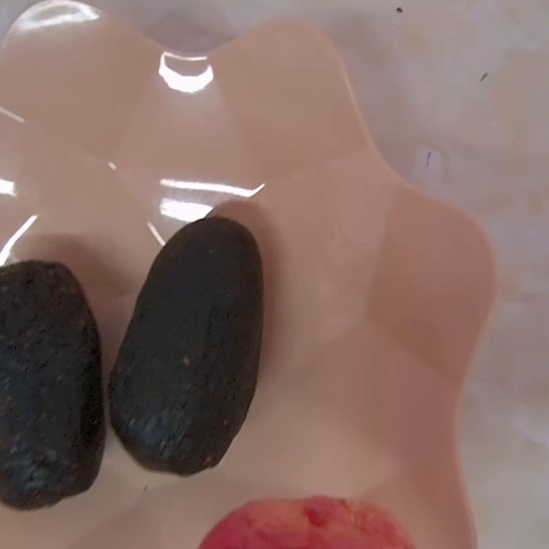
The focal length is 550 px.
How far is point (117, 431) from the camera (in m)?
0.191
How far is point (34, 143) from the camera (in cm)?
22.2
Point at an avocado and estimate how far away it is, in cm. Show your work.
Location: (182, 385)
Endpoints: (152, 469), (238, 222)
Apparent size = √((238 - 152)² + (469 - 222)²) = 262 px
Physical size ≈ 9.0 cm
Depth = focal length × physical size / apparent size = 550 × 9.0 / 262 = 18.9 cm
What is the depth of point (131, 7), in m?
0.279
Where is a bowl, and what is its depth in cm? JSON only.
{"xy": [116, 139], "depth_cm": 23.0}
